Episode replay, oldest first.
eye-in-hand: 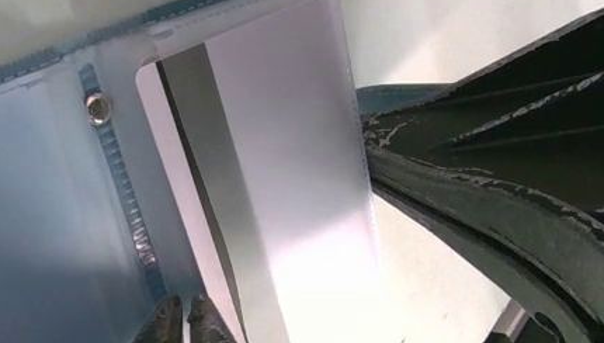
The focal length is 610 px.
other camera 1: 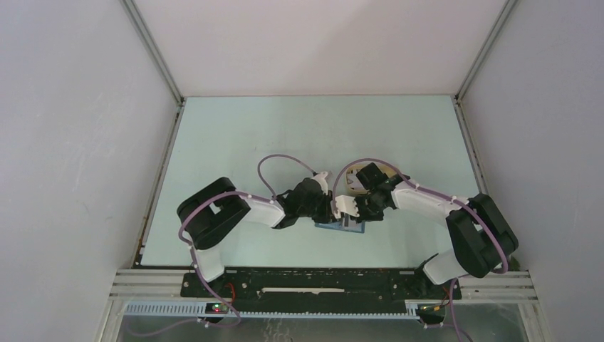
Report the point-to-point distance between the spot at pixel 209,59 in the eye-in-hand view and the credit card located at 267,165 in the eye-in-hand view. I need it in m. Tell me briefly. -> The distance is about 0.030m.
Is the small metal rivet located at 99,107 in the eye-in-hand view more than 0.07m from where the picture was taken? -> Yes
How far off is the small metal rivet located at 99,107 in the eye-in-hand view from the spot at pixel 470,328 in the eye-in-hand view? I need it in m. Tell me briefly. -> I get 0.225m.
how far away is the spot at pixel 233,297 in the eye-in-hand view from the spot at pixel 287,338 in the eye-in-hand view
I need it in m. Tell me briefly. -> It comes to 0.025m.
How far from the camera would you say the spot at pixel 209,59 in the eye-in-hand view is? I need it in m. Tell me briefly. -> The camera is 0.133m from the spot at pixel 209,59 in the eye-in-hand view.
